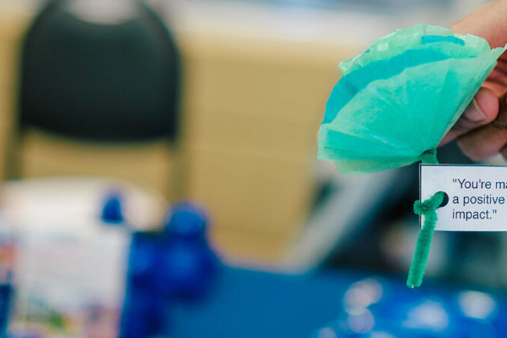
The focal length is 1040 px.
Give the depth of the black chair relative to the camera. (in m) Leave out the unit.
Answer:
2.78
